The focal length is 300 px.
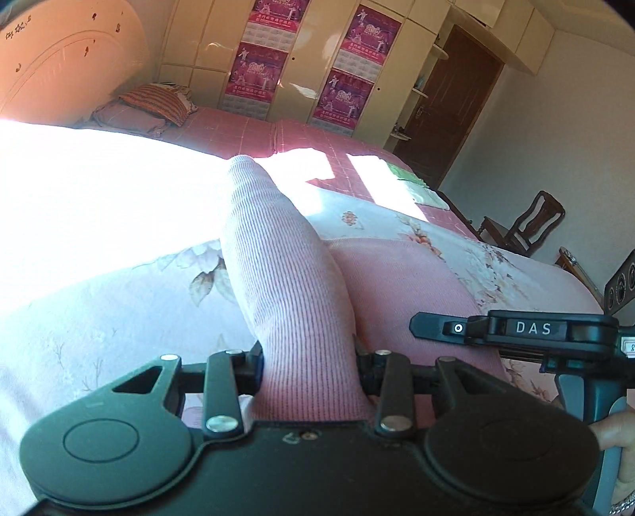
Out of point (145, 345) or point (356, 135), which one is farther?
point (356, 135)

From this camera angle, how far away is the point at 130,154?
1.110 feet

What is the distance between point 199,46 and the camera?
1.640 m

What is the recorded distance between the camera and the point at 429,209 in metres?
1.331

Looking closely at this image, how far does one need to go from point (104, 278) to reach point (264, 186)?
0.160 metres

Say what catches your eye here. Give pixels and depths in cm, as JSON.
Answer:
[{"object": "pink knit garment", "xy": [286, 278], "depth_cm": 14.3}, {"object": "striped pillow", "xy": [157, 103], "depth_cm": 117.6}]

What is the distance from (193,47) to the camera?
5.352 ft

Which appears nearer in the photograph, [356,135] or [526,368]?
[526,368]

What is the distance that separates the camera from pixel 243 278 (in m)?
0.150

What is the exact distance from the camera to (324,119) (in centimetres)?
225.5

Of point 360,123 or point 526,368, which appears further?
point 360,123

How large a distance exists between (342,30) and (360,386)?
8.233 feet

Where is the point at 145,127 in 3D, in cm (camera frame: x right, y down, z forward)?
(-75.6, -65.6, 108.6)

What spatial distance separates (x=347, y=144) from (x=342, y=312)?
5.945 feet

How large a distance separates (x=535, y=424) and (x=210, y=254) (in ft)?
0.920

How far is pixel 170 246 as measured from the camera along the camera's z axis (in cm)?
26.5

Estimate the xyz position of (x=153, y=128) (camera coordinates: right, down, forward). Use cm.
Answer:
(-73.0, -66.3, 112.2)

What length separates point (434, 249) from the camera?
456 mm
